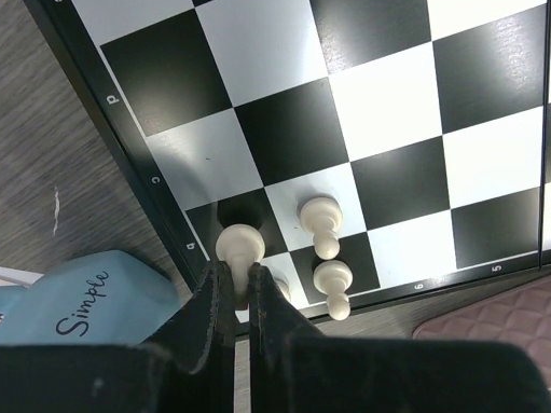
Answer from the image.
Comparing point (508, 37) with point (527, 287), the nearer to the camera is point (508, 37).
From the viewpoint of this photo, point (438, 154) is 150 millimeters away.
In this photo, of point (540, 330) and point (196, 339), the one closer to the camera is point (196, 339).
The camera is separated from point (466, 329) by 203 millimeters.
The distance from point (527, 287) to point (196, 339) is 184 millimeters.
